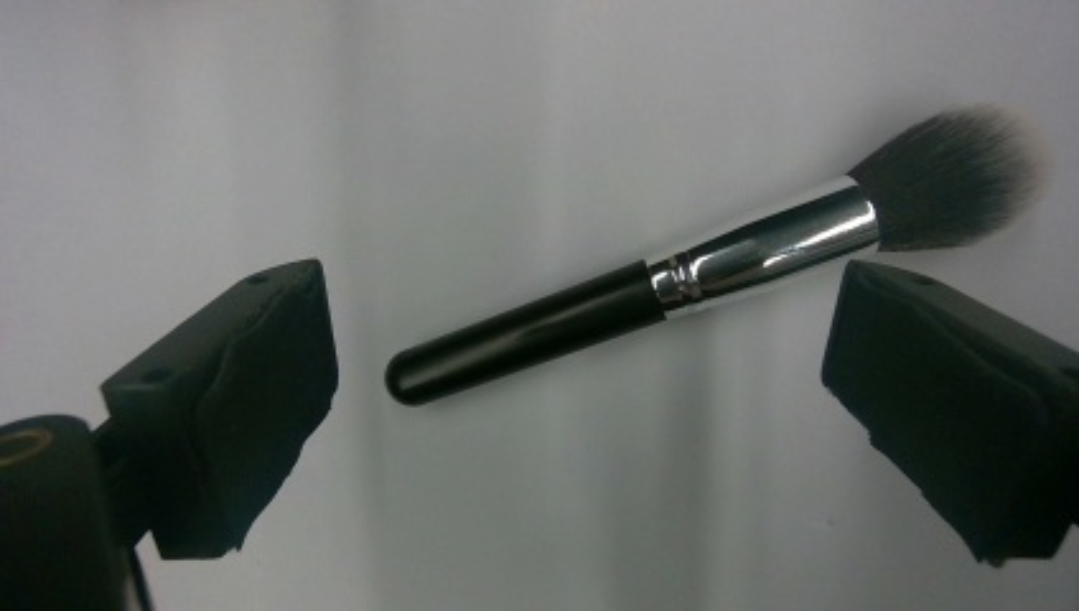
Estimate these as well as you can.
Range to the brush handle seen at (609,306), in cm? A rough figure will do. The depth is 14 cm.
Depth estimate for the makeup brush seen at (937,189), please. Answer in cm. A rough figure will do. 12 cm.
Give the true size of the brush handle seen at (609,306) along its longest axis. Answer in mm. around 77 mm
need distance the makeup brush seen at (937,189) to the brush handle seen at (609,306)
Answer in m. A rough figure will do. Somewhere around 0.08 m.
